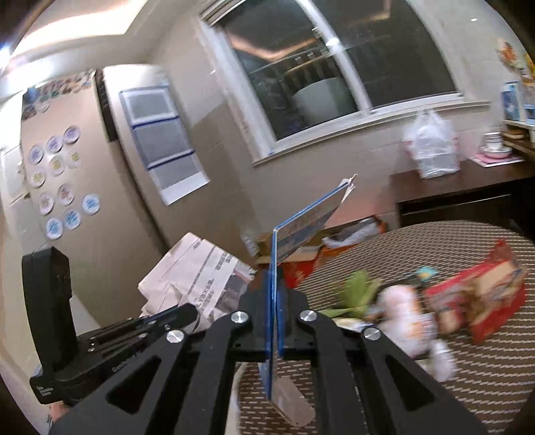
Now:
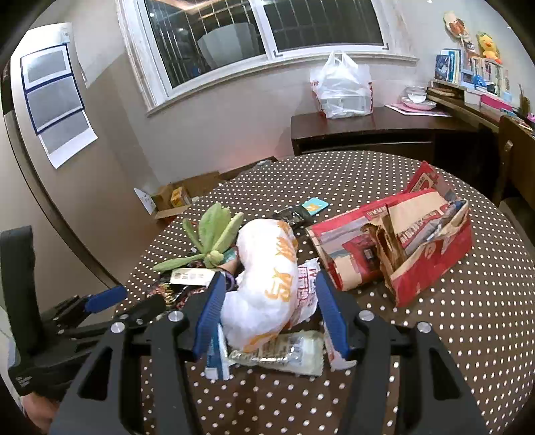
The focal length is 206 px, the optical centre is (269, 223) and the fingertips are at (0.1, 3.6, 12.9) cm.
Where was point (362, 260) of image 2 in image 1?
[458, 314]
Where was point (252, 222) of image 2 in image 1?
[390, 288]
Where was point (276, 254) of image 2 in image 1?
[411, 310]
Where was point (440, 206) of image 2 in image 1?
[506, 274]
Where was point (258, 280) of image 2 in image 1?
[402, 326]
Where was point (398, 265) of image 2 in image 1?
[478, 316]
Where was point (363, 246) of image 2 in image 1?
[459, 304]
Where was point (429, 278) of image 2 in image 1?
[496, 325]
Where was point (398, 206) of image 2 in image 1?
[482, 277]
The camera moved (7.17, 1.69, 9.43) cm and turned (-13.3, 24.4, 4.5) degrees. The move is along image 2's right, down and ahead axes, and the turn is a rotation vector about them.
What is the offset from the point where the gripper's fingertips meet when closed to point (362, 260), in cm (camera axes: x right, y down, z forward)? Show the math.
In image 1: (458, 314)
Lens distortion: too large to triangulate
Depth: about 16.2 cm
Right of the camera: about 8.0 cm
Down from the camera: about 3.2 cm
Offset = (right, down, depth) - fingertips = (8.0, 3.2, 16.2) - (0.1, 3.6, 12.9) = (7.9, -0.4, 3.3) cm
Between the fingers? no
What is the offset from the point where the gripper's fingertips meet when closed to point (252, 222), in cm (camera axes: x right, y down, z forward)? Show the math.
In image 1: (390, 288)
Lens distortion: too large to triangulate
Depth: about 19.0 cm
Right of the camera = (x - centre x) * depth / focal length = (252 - 269) * 19.0 / 206 = -1.6 cm
Down from the camera = (y - centre y) * depth / focal length = (222 - 223) * 19.0 / 206 = -0.1 cm
Offset = (right, down, depth) - fingertips = (-1.6, -0.1, 19.0) - (0.1, 3.6, 12.9) = (-1.7, -3.7, 6.1) cm
Between the fingers? no
